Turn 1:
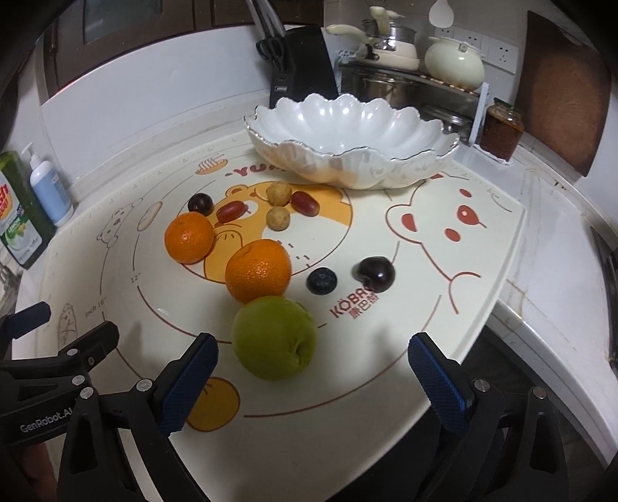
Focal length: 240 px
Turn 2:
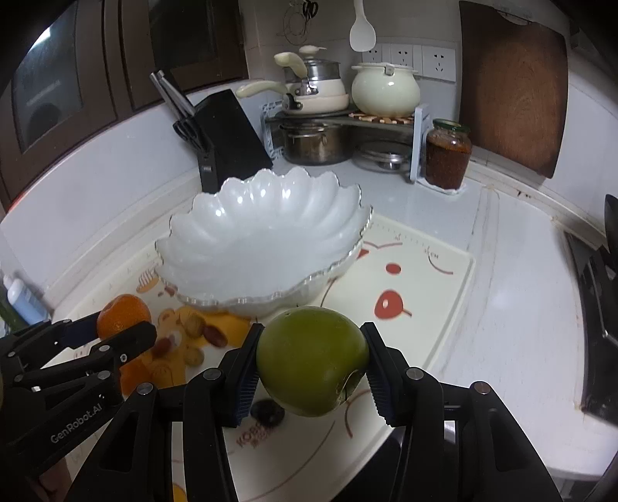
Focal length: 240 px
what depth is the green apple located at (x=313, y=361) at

approx. 0.079m

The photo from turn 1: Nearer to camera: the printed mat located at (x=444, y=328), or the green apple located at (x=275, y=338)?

the green apple

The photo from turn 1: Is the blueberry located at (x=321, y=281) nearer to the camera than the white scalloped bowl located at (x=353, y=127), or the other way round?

the blueberry

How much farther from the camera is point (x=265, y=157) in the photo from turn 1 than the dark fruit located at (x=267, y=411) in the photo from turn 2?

0.073m

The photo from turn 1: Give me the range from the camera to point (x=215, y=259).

approx. 0.199m

